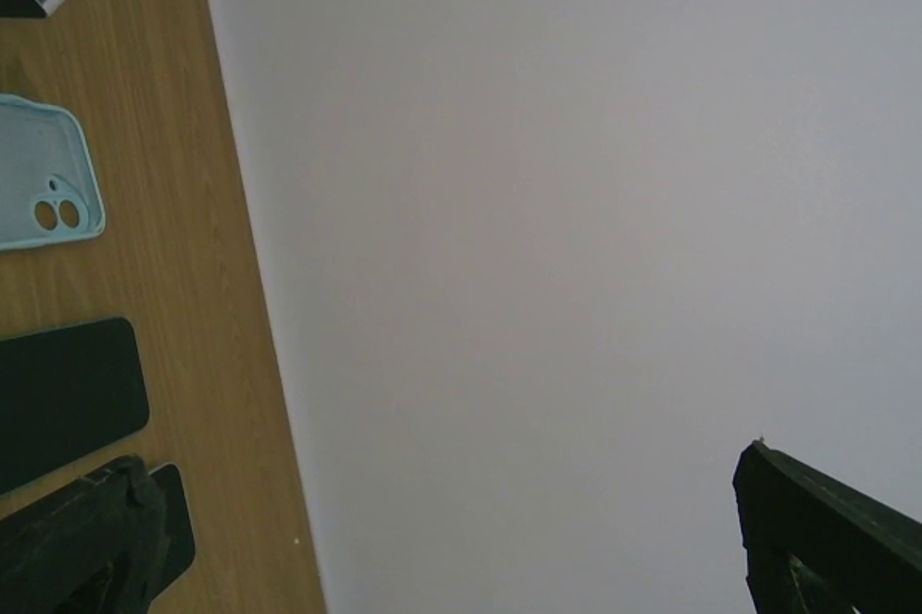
Taken left-right from the claw, the black phone case near x=44, y=399 is located 20.4 centimetres to the left.
Moving straight along its axis, the tool tip reaches the level of the black phone case near x=44, y=399 after 17.4 centimetres.
